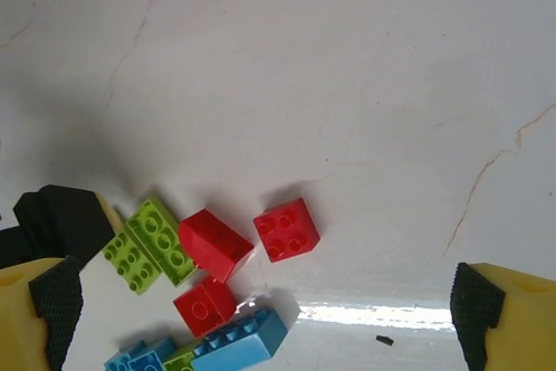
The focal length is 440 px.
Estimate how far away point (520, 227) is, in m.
0.247
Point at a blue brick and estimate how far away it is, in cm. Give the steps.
Position in the image: (248, 341)
Endpoints: (193, 367), (283, 325)
Span in the image = √((283 − 193)² + (367 − 325)²) = 99 px
Real span ≈ 7.0 cm
Distance from the camera = focal length × real span ÷ span in the image = 440 × 7.0 ÷ 99 = 31.1 cm
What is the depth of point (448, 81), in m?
0.254
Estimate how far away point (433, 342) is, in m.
0.271
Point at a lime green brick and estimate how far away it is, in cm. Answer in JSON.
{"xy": [132, 263], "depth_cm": 34.1}
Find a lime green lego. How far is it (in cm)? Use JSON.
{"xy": [184, 369], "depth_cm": 32.2}
